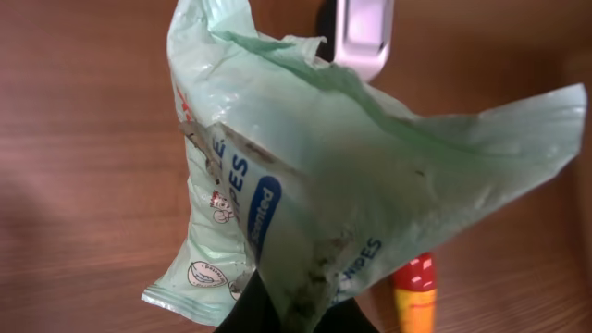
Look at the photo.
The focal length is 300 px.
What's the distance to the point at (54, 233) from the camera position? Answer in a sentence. It's 289 mm away.
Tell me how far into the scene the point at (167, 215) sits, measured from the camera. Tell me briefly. 333 mm or so.
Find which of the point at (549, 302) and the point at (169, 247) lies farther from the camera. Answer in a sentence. The point at (549, 302) is deeper.
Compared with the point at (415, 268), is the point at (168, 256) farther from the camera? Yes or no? no
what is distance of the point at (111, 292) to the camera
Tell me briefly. 303 mm, roughly.
